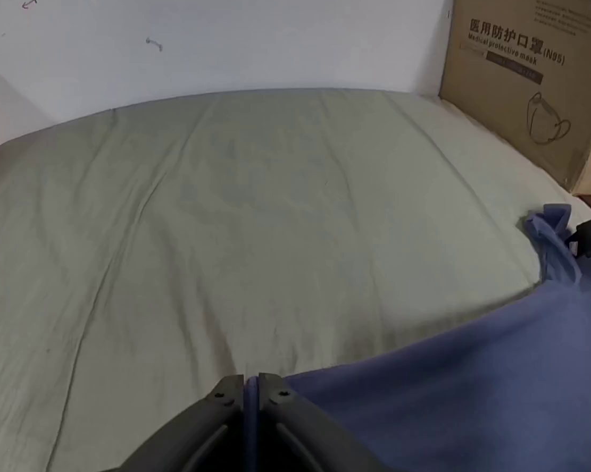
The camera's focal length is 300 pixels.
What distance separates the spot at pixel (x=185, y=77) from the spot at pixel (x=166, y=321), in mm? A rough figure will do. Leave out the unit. 744
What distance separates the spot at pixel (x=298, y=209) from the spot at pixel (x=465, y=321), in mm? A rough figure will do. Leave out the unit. 228
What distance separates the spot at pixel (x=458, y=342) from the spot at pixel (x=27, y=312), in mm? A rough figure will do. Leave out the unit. 394
